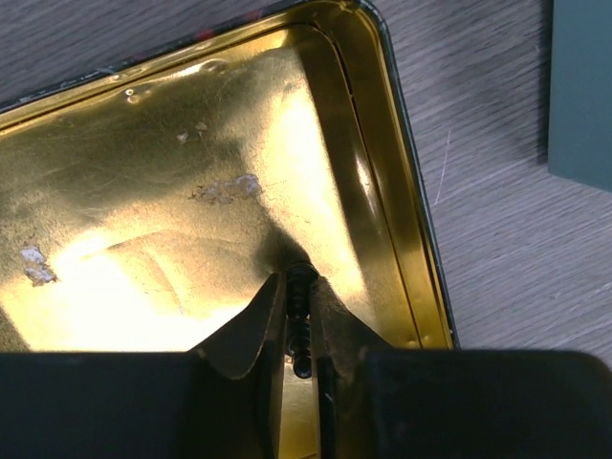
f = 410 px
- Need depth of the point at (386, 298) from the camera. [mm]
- 164 millimetres
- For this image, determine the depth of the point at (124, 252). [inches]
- 5.7 inches
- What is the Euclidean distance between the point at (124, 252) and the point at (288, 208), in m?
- 0.060 metres
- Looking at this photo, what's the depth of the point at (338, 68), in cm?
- 13.3 centimetres
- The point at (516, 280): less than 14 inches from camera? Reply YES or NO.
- YES
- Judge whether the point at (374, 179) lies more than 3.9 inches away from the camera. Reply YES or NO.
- YES
